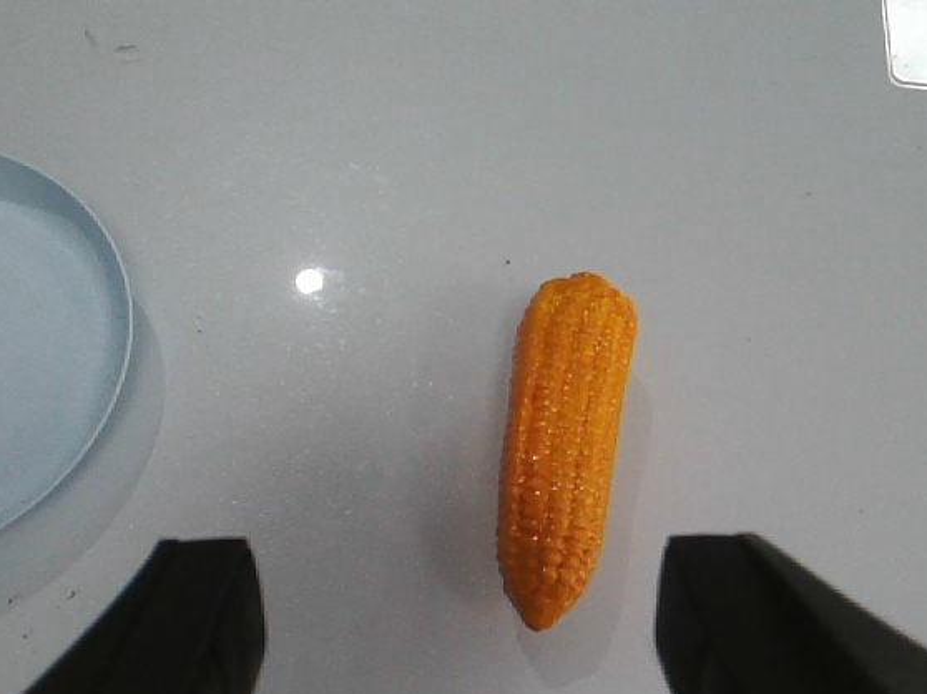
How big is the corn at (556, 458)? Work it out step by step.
Actual span ≈ 13.6 cm
Opposite edges: (529, 626), (587, 273)
Span in the image = √((587 - 529)² + (626 - 273)²) = 358 px
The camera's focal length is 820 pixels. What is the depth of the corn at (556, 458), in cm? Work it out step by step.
Depth = focal length · actual span / span in the image = 820 · 13.6 / 358 = 31.2 cm
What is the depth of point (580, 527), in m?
0.285
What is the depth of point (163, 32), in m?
0.434
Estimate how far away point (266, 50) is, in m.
0.428
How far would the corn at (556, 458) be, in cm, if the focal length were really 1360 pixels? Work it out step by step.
Depth = focal length · actual span / span in the image = 1360 · 13.6 / 358 = 51.7 cm
